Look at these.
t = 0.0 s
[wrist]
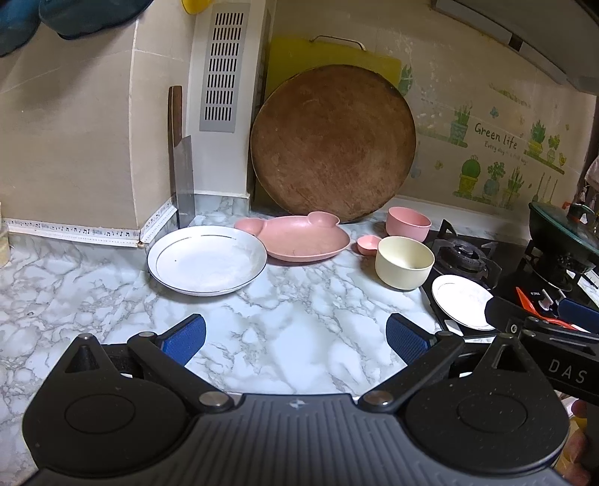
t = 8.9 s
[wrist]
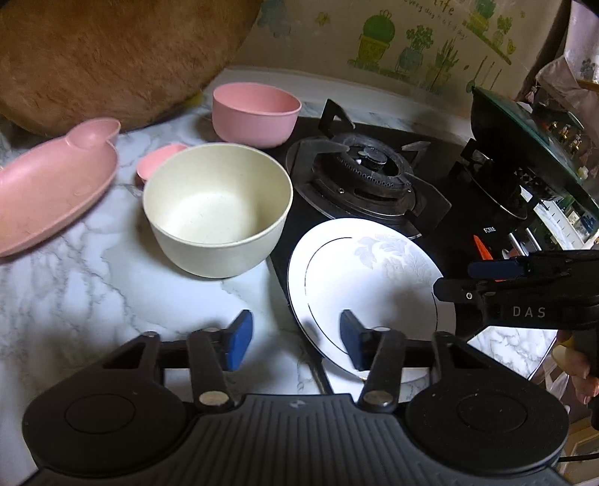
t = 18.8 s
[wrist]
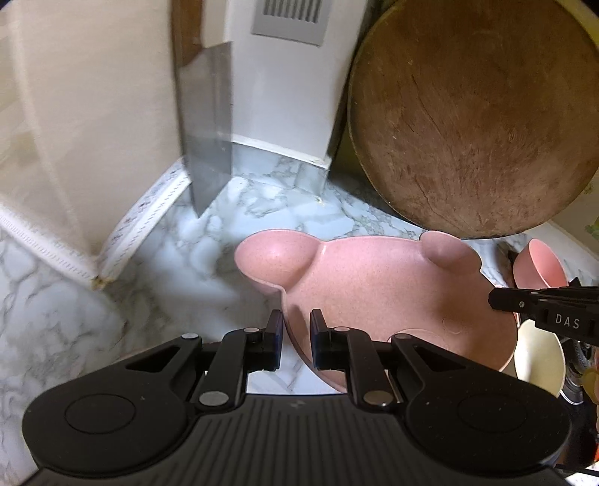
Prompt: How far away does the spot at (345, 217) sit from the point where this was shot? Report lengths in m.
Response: 0.372 meters.

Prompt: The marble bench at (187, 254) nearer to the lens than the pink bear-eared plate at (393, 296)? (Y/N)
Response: N.

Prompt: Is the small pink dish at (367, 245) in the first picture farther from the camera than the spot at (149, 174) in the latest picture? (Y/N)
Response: Y.

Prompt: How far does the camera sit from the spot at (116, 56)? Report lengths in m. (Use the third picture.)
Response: 0.128 meters.

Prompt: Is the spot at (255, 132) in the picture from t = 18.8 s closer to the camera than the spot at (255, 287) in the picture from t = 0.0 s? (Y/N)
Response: Y.

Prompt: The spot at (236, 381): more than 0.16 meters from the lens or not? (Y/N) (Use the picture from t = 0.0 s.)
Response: Y.

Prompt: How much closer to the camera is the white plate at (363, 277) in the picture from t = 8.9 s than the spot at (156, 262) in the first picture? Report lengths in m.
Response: 0.180 meters.

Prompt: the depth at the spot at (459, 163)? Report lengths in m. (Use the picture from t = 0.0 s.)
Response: 0.729 meters.

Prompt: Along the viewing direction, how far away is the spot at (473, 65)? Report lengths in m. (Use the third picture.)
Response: 0.190 meters.

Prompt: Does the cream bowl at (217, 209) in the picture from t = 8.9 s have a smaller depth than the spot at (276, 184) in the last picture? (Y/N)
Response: Y.

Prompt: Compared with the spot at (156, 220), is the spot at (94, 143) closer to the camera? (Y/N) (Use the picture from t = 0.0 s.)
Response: Y.

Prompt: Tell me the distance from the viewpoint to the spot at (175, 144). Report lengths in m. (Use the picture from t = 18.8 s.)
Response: 0.257 meters.

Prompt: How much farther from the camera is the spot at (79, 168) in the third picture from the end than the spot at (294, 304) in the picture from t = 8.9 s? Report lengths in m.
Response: 0.152 meters.

